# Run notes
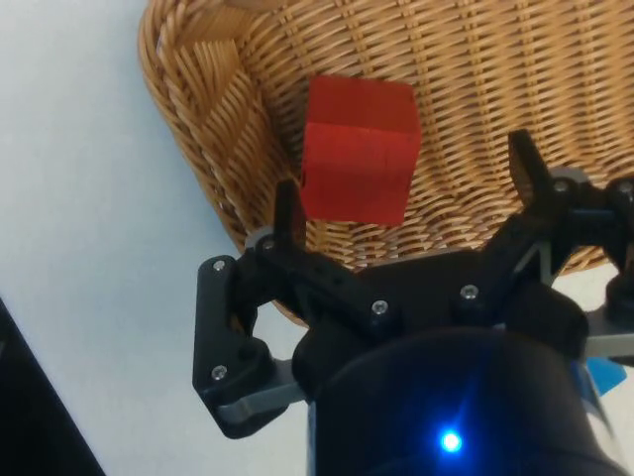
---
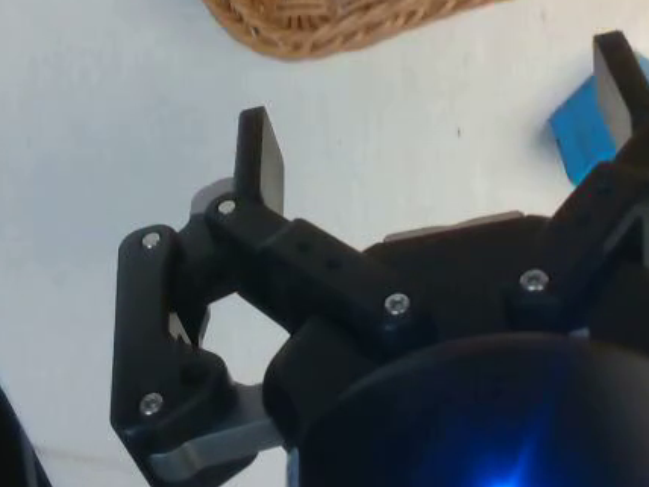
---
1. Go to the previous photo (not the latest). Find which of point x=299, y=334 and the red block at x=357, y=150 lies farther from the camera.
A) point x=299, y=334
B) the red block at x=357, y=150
A
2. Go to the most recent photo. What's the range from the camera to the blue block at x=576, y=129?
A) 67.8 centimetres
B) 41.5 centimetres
B
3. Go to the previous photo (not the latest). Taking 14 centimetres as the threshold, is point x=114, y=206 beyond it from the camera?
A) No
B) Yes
B
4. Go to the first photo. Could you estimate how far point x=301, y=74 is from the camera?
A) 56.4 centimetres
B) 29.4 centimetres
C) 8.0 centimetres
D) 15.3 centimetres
B
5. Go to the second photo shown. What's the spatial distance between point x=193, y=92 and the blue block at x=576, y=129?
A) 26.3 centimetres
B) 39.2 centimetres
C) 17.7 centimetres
C
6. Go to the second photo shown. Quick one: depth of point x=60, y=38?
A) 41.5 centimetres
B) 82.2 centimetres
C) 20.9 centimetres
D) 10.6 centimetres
A
